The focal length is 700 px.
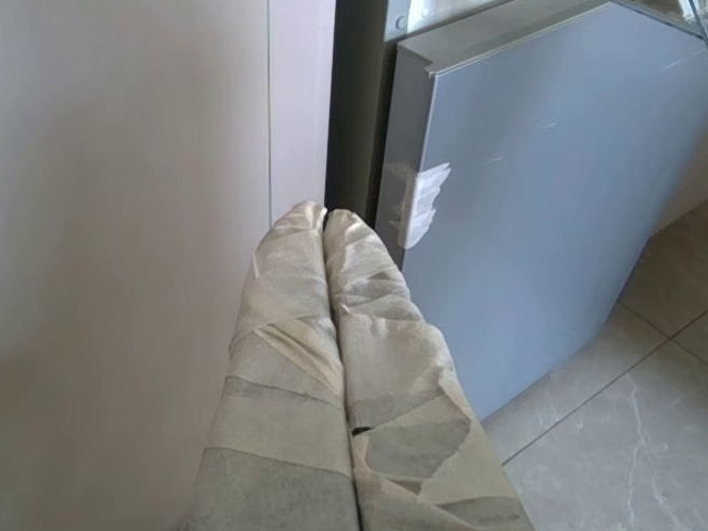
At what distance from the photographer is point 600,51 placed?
71.6 centimetres

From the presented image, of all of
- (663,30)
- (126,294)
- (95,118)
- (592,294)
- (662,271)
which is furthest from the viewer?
(662,271)

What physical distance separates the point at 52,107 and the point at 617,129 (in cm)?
65.1

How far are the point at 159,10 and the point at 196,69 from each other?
0.190 ft

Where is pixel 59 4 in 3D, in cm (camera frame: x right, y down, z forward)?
(-17.6, -15.6, 39.5)

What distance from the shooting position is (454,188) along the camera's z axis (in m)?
0.681

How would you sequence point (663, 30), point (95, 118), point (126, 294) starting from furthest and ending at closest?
point (663, 30) → point (126, 294) → point (95, 118)

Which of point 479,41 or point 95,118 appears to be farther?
point 479,41

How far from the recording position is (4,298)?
1.590ft

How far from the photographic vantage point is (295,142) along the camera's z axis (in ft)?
2.032

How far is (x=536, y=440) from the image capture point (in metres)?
1.229

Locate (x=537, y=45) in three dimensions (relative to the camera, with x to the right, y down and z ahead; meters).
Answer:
(0.156, -0.192, 0.634)

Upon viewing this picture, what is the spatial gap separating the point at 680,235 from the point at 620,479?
2.157 feet

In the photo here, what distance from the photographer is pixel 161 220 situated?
0.554 m

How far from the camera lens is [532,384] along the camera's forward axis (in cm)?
130.8

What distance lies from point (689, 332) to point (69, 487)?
119.7 cm

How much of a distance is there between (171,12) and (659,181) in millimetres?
825

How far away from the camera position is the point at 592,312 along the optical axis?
1.237 m

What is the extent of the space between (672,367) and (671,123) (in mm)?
589

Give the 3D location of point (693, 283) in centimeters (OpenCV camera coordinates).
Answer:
(68.2, 3.5, 152.7)

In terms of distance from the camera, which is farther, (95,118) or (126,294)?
(126,294)

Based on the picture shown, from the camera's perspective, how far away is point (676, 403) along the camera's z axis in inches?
51.76

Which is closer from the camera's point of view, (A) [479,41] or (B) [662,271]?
(A) [479,41]
